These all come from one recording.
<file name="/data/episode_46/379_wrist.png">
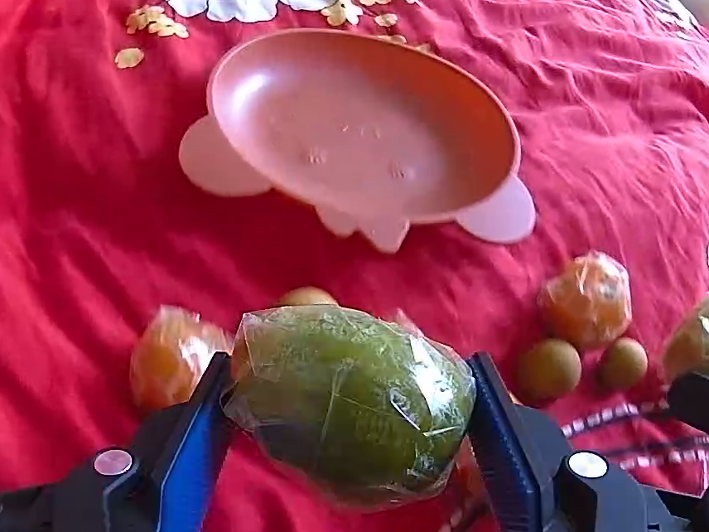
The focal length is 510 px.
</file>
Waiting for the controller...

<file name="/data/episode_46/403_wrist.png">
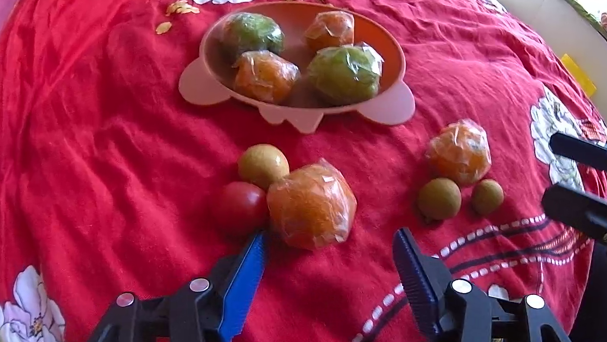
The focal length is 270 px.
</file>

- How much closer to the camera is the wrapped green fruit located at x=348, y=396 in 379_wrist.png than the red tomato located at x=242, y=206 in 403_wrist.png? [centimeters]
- 2.7 cm
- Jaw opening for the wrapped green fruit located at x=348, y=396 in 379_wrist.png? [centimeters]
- 4.8 cm
